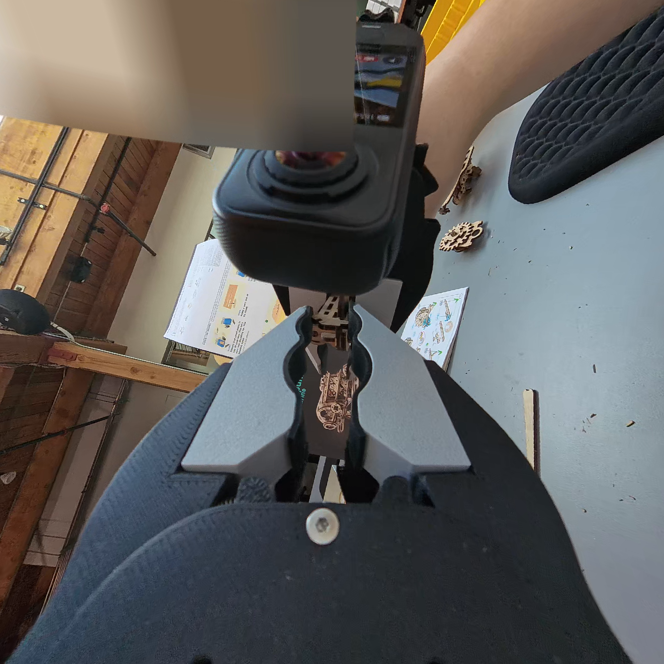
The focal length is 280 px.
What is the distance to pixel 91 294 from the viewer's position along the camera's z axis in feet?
11.80

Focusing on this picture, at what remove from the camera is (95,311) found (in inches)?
145.62

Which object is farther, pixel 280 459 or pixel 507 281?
pixel 507 281

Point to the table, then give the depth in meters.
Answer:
(574, 323), 0.204 meters

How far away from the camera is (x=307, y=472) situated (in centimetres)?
384.9

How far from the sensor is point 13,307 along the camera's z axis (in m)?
2.18

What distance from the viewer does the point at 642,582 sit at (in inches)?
5.41

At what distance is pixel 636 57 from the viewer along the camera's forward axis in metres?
0.20

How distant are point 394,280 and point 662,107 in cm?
20.3

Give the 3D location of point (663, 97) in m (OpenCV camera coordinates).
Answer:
(0.203, -0.144, 0.171)

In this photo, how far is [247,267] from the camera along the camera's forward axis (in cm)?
7.0

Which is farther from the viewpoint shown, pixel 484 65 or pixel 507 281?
pixel 507 281

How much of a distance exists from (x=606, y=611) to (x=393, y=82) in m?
0.26

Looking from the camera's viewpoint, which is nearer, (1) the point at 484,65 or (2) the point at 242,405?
(2) the point at 242,405

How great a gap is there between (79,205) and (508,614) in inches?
153.69

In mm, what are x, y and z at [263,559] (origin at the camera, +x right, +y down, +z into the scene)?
(-11, 38, 46)

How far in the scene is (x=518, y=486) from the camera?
60mm

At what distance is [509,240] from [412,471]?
0.31 m

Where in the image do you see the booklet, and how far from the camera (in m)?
(436, 323), 0.380 m
